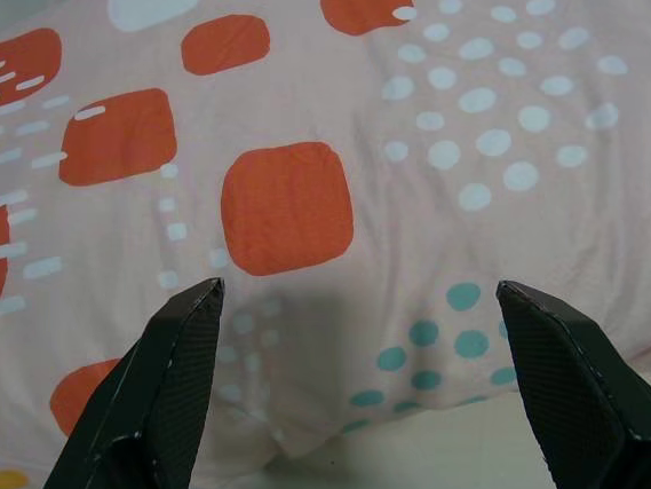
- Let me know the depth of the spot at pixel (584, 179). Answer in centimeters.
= 19.5
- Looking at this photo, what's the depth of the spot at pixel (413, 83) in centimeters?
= 20.6
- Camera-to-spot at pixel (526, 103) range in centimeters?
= 20.0
